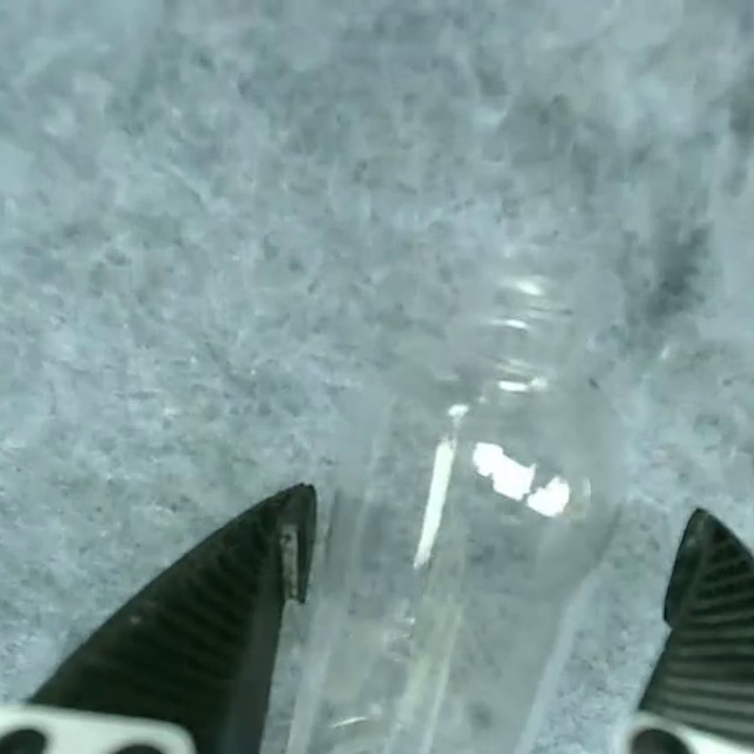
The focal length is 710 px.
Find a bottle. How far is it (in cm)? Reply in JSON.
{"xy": [473, 517], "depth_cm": 12.7}
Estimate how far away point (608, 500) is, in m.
0.132
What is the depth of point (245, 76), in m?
0.104
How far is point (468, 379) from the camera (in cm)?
12.3
